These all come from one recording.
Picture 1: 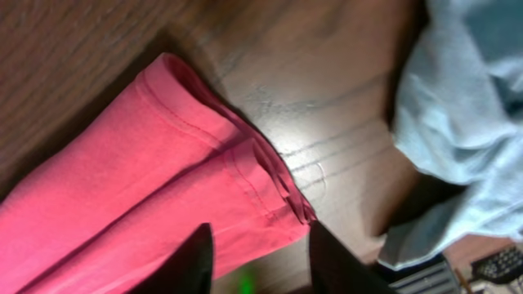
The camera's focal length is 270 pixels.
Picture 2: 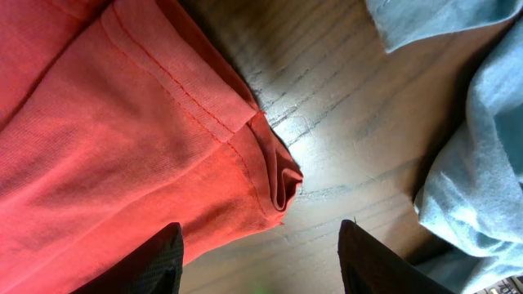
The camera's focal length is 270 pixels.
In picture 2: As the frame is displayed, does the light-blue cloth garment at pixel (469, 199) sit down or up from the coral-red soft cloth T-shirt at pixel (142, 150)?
down

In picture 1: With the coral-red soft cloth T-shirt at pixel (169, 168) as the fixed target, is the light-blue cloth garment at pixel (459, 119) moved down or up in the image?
down

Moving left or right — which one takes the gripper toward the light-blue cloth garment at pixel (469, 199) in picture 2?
right

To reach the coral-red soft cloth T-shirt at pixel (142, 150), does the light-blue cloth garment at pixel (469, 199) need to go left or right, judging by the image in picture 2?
left

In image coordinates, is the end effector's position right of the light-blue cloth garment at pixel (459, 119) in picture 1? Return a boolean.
false

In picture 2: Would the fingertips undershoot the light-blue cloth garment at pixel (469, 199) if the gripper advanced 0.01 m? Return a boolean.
true

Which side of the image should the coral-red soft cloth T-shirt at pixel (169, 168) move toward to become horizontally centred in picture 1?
right

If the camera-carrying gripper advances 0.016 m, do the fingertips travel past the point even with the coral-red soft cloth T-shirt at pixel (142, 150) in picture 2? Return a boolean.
false

